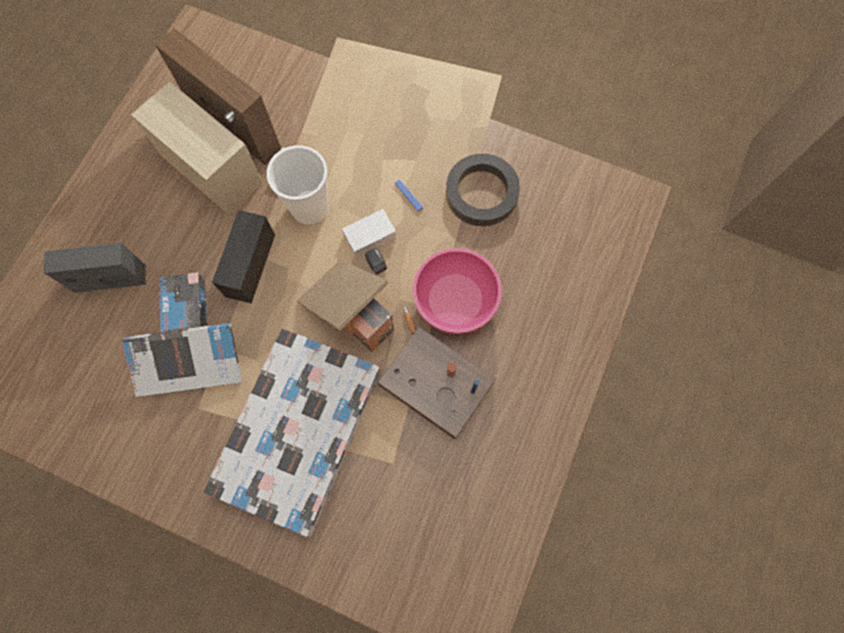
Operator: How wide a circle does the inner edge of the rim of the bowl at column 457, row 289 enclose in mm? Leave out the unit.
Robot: 115
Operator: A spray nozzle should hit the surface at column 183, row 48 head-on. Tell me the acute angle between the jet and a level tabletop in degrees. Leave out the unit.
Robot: 90
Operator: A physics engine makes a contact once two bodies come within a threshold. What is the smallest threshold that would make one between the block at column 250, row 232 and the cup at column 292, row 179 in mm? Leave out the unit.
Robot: 31
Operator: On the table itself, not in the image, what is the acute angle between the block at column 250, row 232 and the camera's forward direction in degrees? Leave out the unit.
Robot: 14
